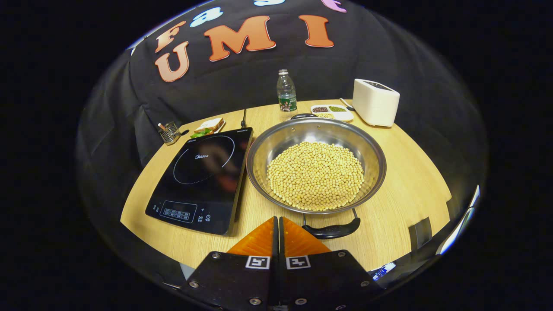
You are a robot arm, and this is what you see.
How far is it from pixel (171, 105) over to the white boxy appliance seen at (375, 102)? Round it.
About 111 cm apart.
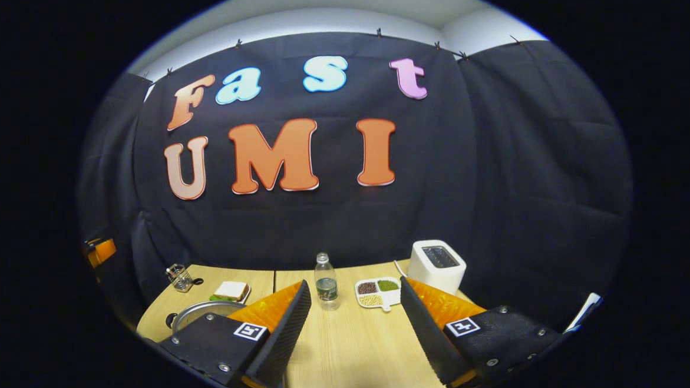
How far is it from the bottle seen at (327, 284) over to the toaster seen at (437, 264)? Round it.
About 30 cm apart.
